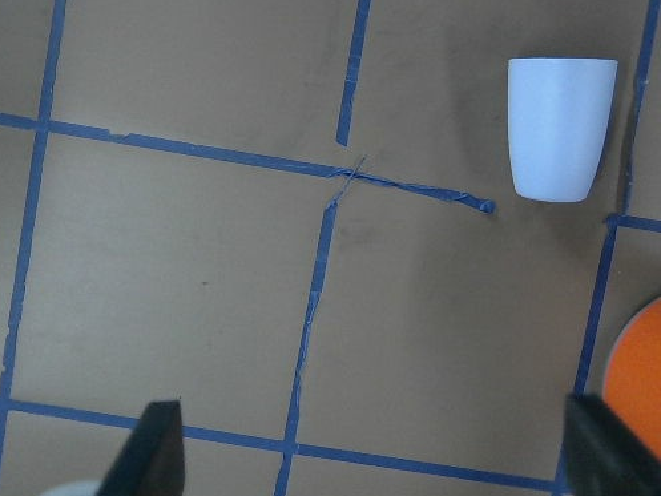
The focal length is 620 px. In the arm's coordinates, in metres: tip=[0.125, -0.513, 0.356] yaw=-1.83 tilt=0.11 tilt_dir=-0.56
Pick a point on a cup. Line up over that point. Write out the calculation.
Cup: pixel (561, 96)
Spot straight below the gripper: (328, 256)
Offset right in the picture ≈ 0.169 m
Offset up in the picture ≈ 0.120 m
Picture right, in the arm's axes = (cos(yaw), sin(yaw)) = (cos(-1.83), sin(-1.83)) = (-0.256, -0.967)
Picture up, in the arm's axes = (-sin(yaw), cos(yaw)) = (0.967, -0.256)
Move = offset right × picture right + offset up × picture up = 0.169 × (-0.256, -0.967) + 0.120 × (0.967, -0.256) = (0.073, -0.194) m
Target = tip + move = (0.125, -0.513) + (0.073, -0.194) = (0.198, -0.707) m
Length of the move = √(0.073² + (-0.194)²) = 0.207 m
Lined up before the move (within 0.02 m)? 0.207 ≥ 0.02, so no
